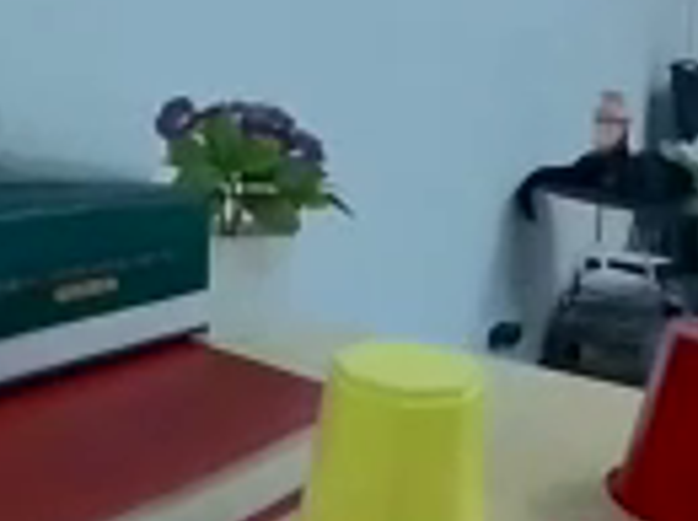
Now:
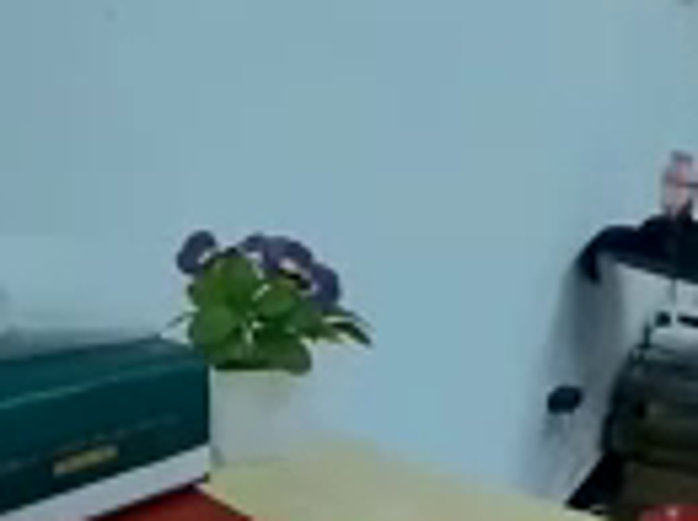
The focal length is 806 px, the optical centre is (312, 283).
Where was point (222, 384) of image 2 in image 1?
[214, 236]
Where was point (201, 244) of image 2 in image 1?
[179, 109]
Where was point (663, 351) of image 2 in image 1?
[594, 294]
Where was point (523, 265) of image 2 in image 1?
[464, 195]
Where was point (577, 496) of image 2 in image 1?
hidden
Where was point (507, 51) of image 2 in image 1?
out of view
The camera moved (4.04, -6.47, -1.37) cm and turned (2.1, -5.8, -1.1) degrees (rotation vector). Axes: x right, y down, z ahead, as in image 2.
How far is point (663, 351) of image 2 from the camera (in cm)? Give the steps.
In image 1: (594, 294)
Lens distortion: too large to triangulate
Depth by eye ≈ 214.5 cm
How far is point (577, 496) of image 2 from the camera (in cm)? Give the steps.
In image 1: hidden, so can't triangulate
Depth by eye ≈ 187.7 cm
